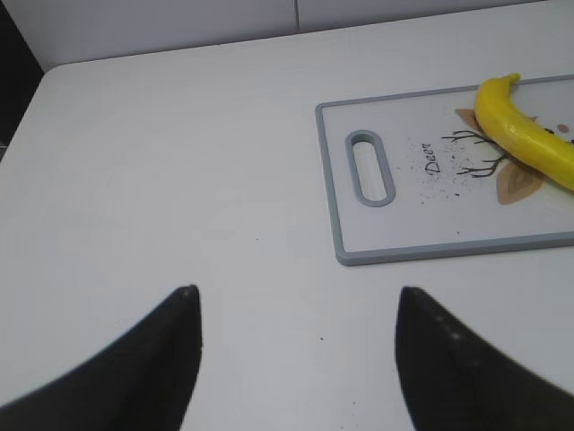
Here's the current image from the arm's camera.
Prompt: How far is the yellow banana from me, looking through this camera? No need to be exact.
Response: approx. 43 centimeters

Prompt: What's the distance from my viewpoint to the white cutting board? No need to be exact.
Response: approx. 42 centimeters

